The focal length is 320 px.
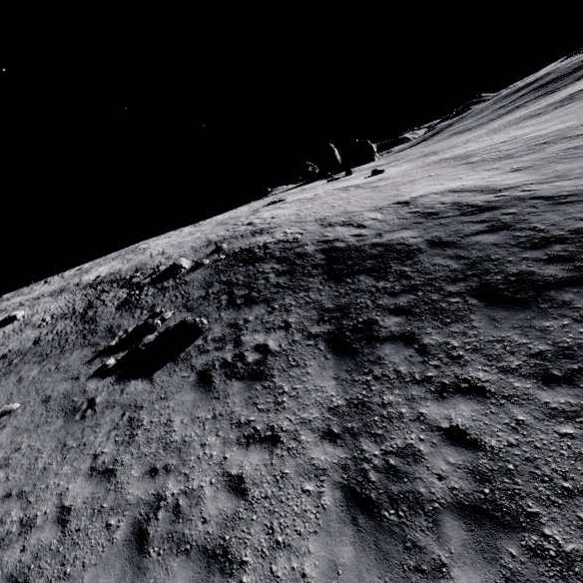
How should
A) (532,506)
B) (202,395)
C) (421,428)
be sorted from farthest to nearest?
1. (202,395)
2. (421,428)
3. (532,506)

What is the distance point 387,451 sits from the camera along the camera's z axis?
5.54 metres

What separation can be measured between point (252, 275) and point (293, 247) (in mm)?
2896

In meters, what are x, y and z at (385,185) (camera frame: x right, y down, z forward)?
(7.24, -8.14, 24.15)

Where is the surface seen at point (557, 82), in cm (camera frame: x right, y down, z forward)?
(5004, -3932, 5815)

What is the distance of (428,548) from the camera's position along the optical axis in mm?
4161

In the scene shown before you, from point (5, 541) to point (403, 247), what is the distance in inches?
539

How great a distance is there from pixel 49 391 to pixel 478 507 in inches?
543

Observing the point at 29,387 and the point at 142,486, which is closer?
the point at 142,486

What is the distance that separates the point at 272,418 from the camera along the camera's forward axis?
732 centimetres

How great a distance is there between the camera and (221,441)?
7.27 meters

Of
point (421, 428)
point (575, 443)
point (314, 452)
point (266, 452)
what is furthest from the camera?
point (266, 452)

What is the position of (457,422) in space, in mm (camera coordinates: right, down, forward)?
(2873, 2263, 5421)

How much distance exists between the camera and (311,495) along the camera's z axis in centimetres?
544

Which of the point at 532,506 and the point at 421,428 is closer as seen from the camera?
the point at 532,506

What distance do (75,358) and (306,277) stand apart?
404 inches

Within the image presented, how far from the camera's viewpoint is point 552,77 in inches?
2590

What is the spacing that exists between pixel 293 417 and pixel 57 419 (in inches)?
324

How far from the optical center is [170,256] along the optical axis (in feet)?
77.4

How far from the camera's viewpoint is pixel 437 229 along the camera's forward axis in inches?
497

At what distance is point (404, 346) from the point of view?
7.63 m

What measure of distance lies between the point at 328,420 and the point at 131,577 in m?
4.19

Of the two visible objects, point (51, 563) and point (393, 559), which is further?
point (51, 563)
